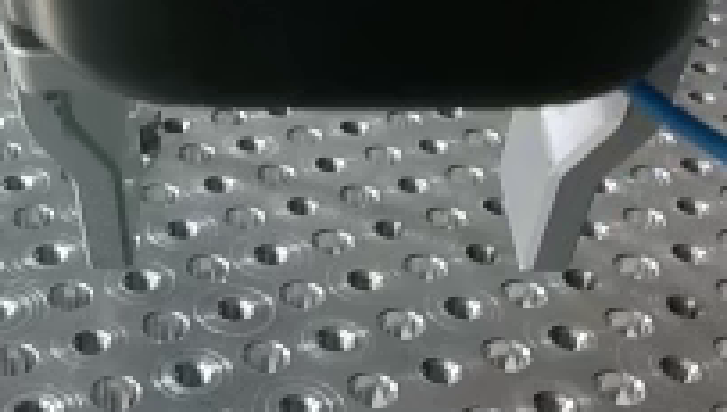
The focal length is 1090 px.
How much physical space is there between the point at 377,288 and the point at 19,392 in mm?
73

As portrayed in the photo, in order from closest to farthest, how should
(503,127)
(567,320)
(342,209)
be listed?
(567,320), (342,209), (503,127)

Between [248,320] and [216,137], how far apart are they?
0.224 ft

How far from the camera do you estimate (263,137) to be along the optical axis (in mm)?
262

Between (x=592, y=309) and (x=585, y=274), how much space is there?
1.2 centimetres

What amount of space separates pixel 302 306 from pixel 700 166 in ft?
0.38

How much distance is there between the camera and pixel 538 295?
22.2 centimetres

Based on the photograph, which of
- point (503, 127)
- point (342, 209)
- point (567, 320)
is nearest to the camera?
point (567, 320)

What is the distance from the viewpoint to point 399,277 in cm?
22.2

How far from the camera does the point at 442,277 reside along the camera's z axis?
22.4 cm

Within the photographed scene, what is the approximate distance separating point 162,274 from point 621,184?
113 mm

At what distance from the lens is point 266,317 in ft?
0.67

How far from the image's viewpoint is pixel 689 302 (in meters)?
0.23

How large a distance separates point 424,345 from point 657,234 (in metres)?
0.07

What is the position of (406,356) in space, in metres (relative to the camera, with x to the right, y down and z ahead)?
(0.008, 0.027, 0.202)

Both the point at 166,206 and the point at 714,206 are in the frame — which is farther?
the point at 714,206

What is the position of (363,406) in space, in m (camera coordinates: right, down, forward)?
(0.000, 0.034, 0.189)

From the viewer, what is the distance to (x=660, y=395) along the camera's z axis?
0.20 meters

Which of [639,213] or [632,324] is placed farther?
[639,213]

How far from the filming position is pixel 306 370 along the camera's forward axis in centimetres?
19.4

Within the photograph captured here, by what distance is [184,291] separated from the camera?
208mm

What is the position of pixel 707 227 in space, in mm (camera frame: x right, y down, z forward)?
(75, 5, 251)
